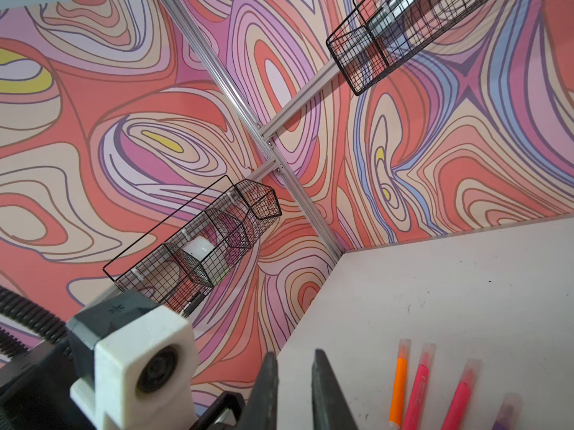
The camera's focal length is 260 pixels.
### To center the translucent cap seen at x=509, y=413 on the gripper's axis, what sideways and vertical motion is required? Use cm.
You'd go 25.2 cm right and 23.7 cm down.

### You're trying to reach the orange pen seen at x=404, y=346. Move left or right?
Right, I think.

### How far away does the orange pen seen at x=404, y=346 sit from the point where this was shot? Use cm.
It's roughly 45.4 cm from the lens.

